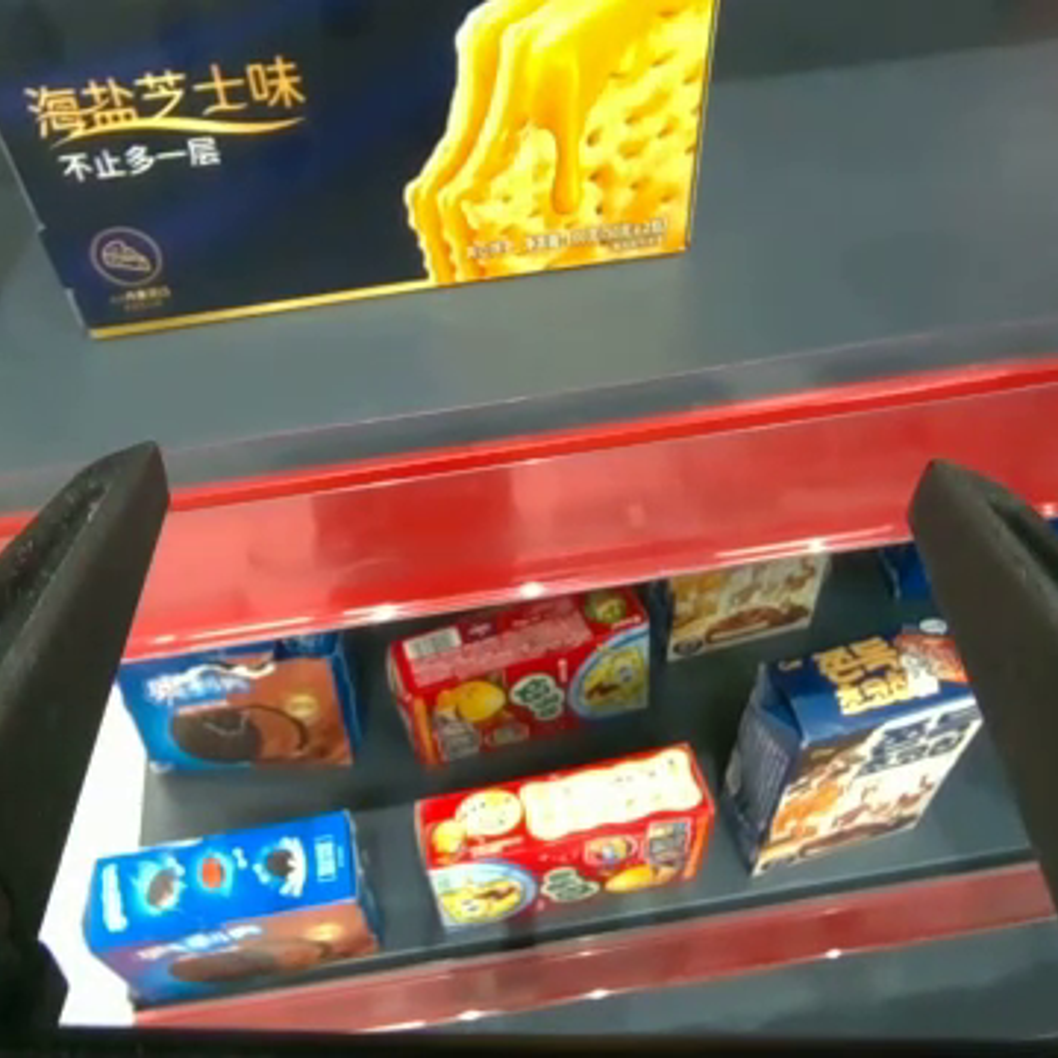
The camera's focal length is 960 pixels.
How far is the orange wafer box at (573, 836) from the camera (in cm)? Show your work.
Actual size ≈ 12.9 cm
Endpoints: (427, 867), (711, 807)
Size in pixels = √((711 − 427)² + (867 − 807)²) = 290 px
Depth = focal length × actual size / size in pixels = 960 × 12.9 / 290 = 42.7 cm
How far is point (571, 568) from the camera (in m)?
0.203
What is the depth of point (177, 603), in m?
0.199
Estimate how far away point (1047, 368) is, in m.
0.196
